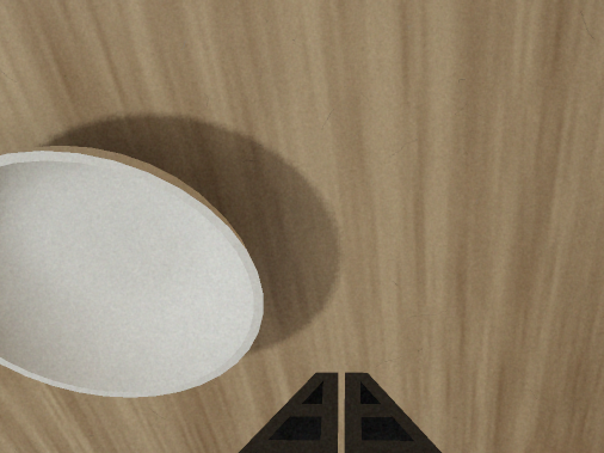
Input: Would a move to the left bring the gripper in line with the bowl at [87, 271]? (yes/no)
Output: yes
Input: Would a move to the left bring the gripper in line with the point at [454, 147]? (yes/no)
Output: no
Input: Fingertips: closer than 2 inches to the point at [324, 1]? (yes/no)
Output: no
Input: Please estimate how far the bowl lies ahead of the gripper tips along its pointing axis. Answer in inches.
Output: 4.2
